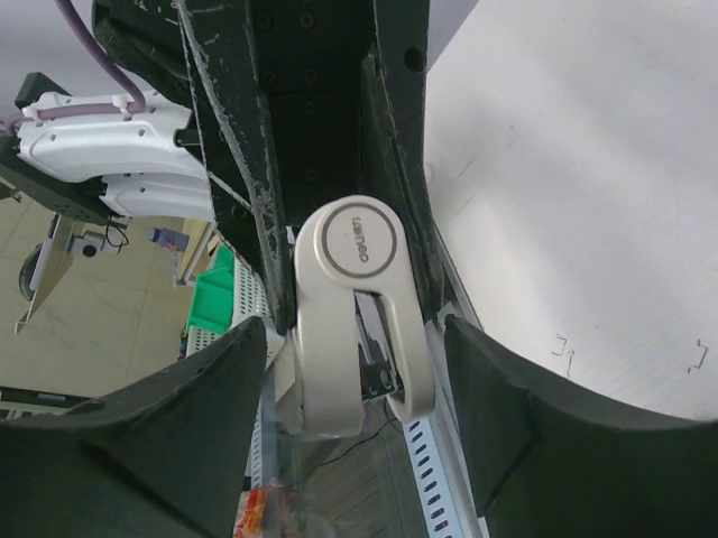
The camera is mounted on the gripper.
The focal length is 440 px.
What's the depth of the spot at x=478, y=280 in this frame? -> 40.0 cm
Depth of the spot at x=591, y=269 from the viewer? -> 30.9 cm
Which one is less deep in the scene, the spot at x=153, y=291 or the spot at x=657, y=149? -> the spot at x=657, y=149
What's the z-distance of the spot at x=169, y=47 from the camera? -> 21.0 cm
Need depth of the spot at x=322, y=229 from the camera. -> 11.7 cm
